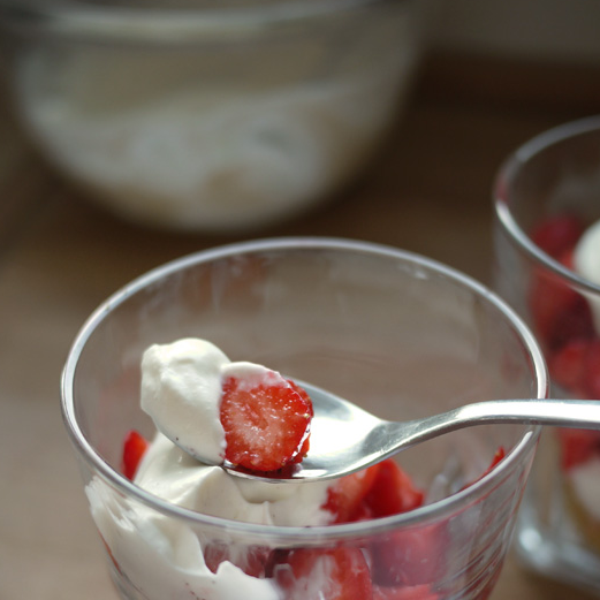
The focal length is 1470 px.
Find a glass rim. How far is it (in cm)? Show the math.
Pixel: (298, 531)
Endpoints: (60, 386), (544, 396)
Size in pixels = sqrt((544 - 60)**2 + (396 - 386)**2) = 484 px
Actual size ~ 8.4 cm
Distance = focal length * actual size / size in pixels = 1470 * 8.4 / 484 = 25.5 cm
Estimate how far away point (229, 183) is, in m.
0.42
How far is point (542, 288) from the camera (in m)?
0.31
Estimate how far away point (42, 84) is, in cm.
42.3
